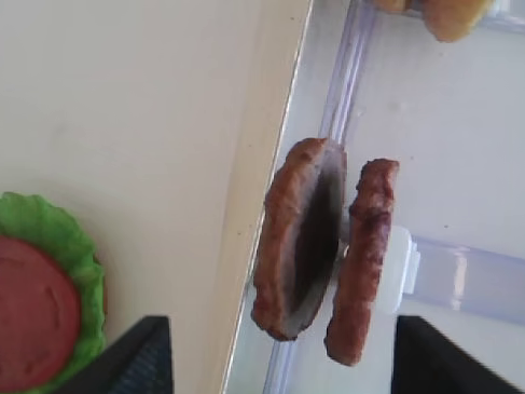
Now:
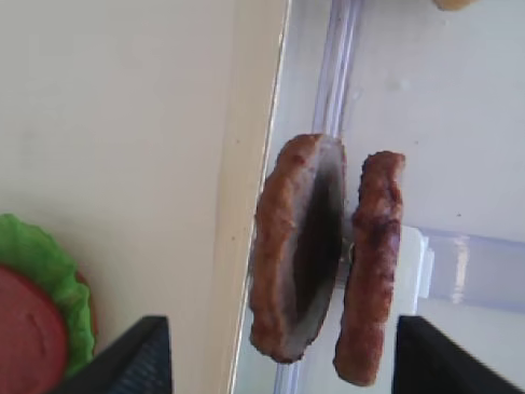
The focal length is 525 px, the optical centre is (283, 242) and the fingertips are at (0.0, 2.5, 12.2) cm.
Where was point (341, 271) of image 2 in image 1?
[335, 271]
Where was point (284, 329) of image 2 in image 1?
[282, 306]
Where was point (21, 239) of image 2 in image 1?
[45, 218]
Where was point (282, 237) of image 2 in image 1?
[287, 221]
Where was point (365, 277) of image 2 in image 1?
[357, 260]
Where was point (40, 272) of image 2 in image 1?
[61, 250]
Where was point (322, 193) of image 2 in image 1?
[324, 192]
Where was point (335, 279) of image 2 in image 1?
[330, 278]
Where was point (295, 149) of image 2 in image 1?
[303, 149]
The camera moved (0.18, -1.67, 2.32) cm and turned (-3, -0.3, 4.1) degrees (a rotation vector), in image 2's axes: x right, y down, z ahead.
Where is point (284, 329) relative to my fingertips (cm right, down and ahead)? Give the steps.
Match in image 1: (282, 306)
Lens distortion: small
Corrected for the turn = (282, 306) rotated by (3, 0.3, -4.1) degrees = (288, 278)
Disparity in y = 278 - 329 = -51 px
Pixels from centre = 278 - 242 = 36 px
Depth = (focal length × move down - pixels from centre × move ahead) / disparity = (525 × (-1.67) - 36 × 2.32) / (-51) = (-876.75 - 83.52) / (-51) = -960.27 / (-51) = 18.8 cm
Right of the camera = (x - centre x) × depth / focal length = (284 - 283) × 18.8 / 525 = 0.0 cm
Down from the camera = (y - centre y) × depth / focal length = (329 - 242) × 18.8 / 525 = 3.1 cm
From the fingertips = (right, down, depth) - fingertips = (0.0, 3.1, 18.8) - (0.0, 2.5, 12.2) = (0.0, 0.6, 6.6) cm
Between the fingers? no
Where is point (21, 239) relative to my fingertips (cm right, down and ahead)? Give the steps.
Match in image 1: (45, 218)
Lens distortion: small
Corrected for the turn = (45, 218) rotated by (3, 0.3, -4.1) degrees = (46, 208)
Disparity in y = 208 - 239 = -31 px
Pixels from centre = 208 - 242 = -34 px
Depth = (focal length × move down - pixels from centre × move ahead) / disparity = (525 × (-1.67) - (-34) × 2.32) / (-31) = (-876.75 - (-78.88)) / (-31) = -797.87 / (-31) = 25.7 cm
Right of the camera = (x - centre x) × depth / focal length = (21 - 283) × 25.7 / 525 = -12.8 cm
Down from the camera = (y - centre y) × depth / focal length = (239 - 242) × 25.7 / 525 = -0.1 cm
From the fingertips = (right, down, depth) - fingertips = (-12.8, -0.1, 25.7) - (0.0, 2.5, 12.2) = (-12.8, -2.6, 13.5) cm
Between the fingers? no
